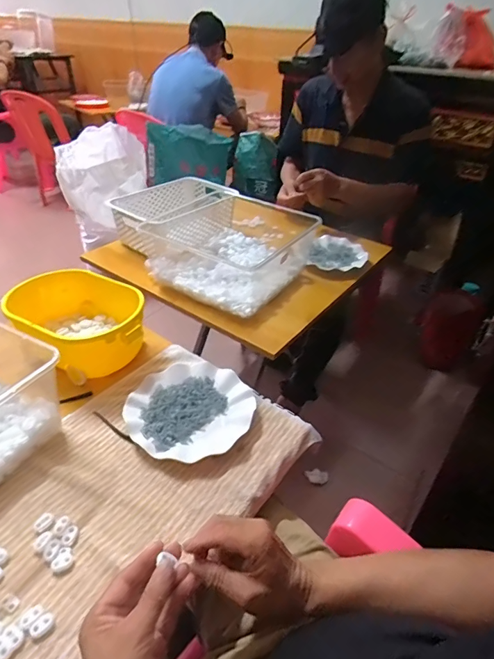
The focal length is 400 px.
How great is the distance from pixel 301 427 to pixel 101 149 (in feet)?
5.411

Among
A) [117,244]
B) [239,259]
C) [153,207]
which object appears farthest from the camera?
[153,207]

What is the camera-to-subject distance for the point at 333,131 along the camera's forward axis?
124.1 centimetres

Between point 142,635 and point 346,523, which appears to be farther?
point 346,523

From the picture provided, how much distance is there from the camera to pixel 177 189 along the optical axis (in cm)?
118.3

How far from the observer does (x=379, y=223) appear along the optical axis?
1337 mm

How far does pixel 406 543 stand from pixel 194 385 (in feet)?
1.153

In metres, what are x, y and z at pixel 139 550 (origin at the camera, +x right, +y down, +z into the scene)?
(-0.122, 0.249, 0.470)

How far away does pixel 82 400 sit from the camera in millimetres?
654

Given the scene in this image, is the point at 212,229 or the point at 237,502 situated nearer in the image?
the point at 237,502

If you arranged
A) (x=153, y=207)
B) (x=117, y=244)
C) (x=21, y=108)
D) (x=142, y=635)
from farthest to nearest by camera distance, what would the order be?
(x=21, y=108)
(x=153, y=207)
(x=117, y=244)
(x=142, y=635)

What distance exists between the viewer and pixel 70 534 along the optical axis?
1.562ft

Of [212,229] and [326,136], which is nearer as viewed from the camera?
[212,229]

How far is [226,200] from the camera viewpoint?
104.6 centimetres

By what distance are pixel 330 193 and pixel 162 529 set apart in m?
1.034

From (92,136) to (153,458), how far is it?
1.641 meters

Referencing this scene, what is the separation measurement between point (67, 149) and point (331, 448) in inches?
59.94

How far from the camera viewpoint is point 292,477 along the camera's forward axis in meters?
1.101

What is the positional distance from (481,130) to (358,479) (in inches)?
48.67

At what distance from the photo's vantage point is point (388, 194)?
1.191m

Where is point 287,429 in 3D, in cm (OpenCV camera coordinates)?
(6.1, 14.8, 61.1)

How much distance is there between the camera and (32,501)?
51.3cm

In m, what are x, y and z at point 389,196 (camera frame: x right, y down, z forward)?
(0.429, -0.400, 1.196)
